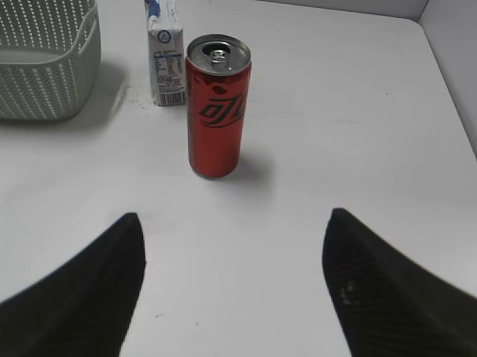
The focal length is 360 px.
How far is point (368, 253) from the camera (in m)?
0.091
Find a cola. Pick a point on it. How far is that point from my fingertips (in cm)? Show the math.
Where the fingertips would meet: at (236, 241), depth ≈ 12.1 cm
Cola: at (218, 104), depth ≈ 29.9 cm
Ahead = object depth - fingertip depth = 29.9 - 12.1 = 17.8 cm
Right of the fingertips ≈ -1.7 cm
Down from the fingertips ≈ -7.5 cm
Straight-line distance = √(ahead² + right² + down²) = √(17.8² + (-1.7)² + (-7.5)²) = 19.4 cm
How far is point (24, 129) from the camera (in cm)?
41.9
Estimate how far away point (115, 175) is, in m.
0.381
